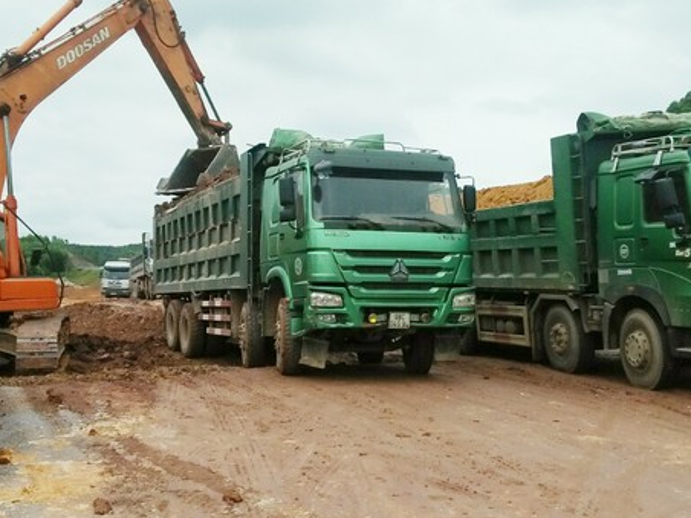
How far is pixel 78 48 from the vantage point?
48.9 feet

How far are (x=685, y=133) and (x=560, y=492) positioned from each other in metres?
6.18

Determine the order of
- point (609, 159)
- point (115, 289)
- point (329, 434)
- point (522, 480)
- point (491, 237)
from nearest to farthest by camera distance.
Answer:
point (522, 480) < point (329, 434) < point (609, 159) < point (491, 237) < point (115, 289)

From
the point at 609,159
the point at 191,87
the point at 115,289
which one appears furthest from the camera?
the point at 115,289

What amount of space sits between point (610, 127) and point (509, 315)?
3.25 meters

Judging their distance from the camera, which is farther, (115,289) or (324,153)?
(115,289)

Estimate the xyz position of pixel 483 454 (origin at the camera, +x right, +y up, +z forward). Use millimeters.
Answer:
(1061, -1502, 7328)

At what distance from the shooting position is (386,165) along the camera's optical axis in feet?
37.8

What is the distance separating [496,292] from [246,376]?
423 cm

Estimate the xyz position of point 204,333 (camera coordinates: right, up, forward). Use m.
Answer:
(-2.34, -1.24, 15.65)

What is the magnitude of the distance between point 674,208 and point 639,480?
4.17 metres

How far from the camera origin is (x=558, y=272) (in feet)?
40.0

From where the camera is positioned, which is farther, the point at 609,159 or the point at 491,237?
the point at 491,237

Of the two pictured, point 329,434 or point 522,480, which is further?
point 329,434

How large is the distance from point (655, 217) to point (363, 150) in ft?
11.3

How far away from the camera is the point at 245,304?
519 inches

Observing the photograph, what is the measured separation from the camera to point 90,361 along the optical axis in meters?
14.9

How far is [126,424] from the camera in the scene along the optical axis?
8.68 metres

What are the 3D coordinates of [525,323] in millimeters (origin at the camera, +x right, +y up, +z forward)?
(2487, -889, 13233)

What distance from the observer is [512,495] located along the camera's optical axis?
611cm

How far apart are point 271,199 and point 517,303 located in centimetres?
389

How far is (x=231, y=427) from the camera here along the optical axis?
8480mm

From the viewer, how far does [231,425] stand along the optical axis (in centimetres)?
855
